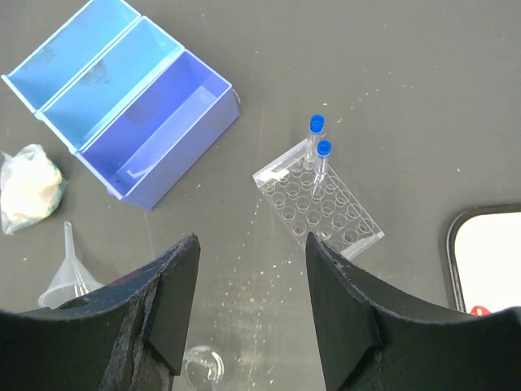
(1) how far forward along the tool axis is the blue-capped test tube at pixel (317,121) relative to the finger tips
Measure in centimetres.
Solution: 16.4 centimetres
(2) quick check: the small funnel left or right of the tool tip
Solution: left
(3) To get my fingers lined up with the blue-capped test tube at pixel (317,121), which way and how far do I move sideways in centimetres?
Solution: right: 5.8 centimetres
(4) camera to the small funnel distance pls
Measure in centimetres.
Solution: 33.8 centimetres
